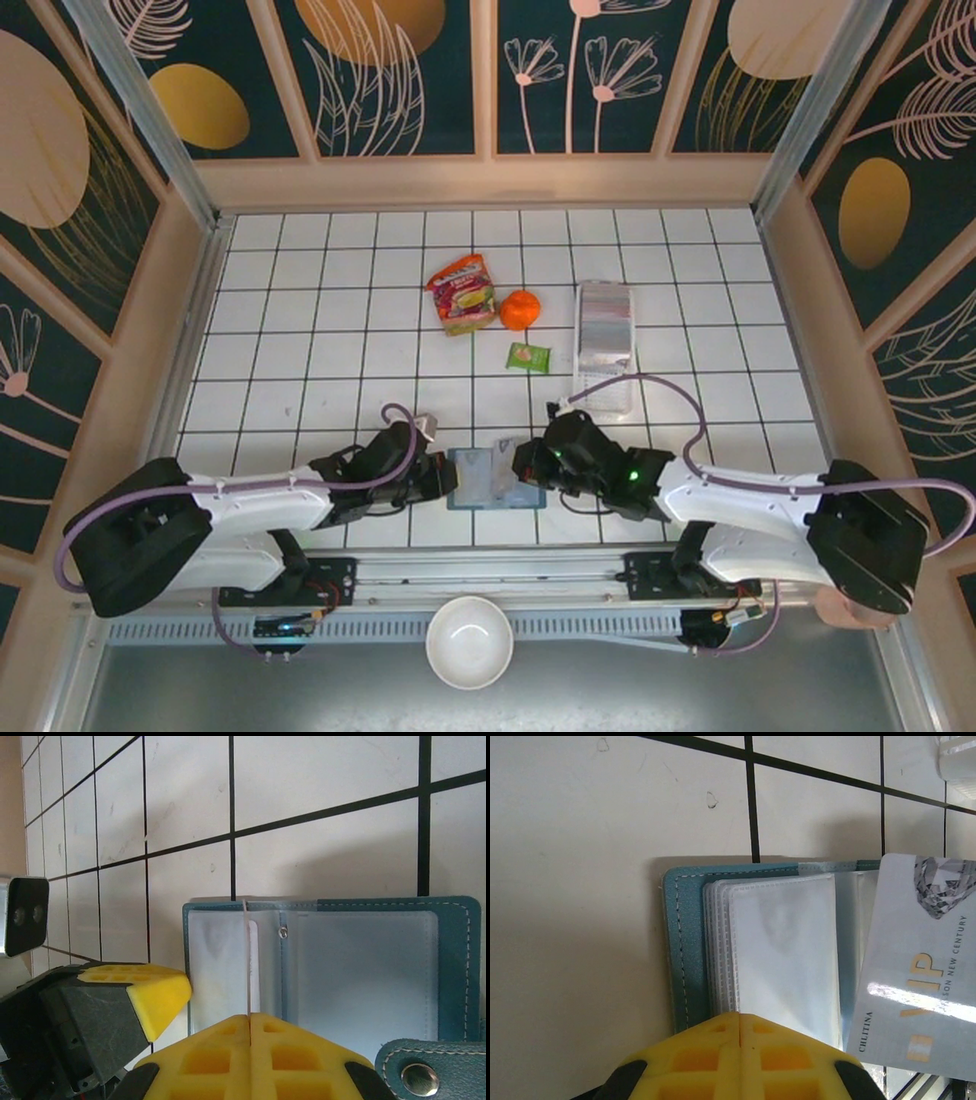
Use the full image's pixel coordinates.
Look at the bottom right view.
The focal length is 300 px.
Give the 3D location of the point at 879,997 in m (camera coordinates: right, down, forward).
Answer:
(0.061, 0.032, 0.124)

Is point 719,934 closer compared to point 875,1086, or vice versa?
point 875,1086

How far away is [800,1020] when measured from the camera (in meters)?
0.113

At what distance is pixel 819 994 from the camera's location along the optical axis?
0.388ft

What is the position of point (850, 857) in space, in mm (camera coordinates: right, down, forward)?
(60, -32, 152)

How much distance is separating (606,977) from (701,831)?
53 millimetres

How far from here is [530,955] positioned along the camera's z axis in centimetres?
7.1

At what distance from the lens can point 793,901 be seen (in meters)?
0.105

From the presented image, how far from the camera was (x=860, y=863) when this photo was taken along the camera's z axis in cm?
14.5

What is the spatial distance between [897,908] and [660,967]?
0.093 m

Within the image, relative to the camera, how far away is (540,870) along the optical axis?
0.234ft

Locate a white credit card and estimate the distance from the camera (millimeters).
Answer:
[915, 986], 120 millimeters

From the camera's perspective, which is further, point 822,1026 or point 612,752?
point 822,1026

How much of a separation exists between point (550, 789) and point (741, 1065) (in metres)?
0.077

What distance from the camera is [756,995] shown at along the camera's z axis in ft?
0.321

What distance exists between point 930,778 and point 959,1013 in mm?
170

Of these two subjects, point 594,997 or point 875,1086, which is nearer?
point 875,1086

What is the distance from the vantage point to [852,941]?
0.458 ft
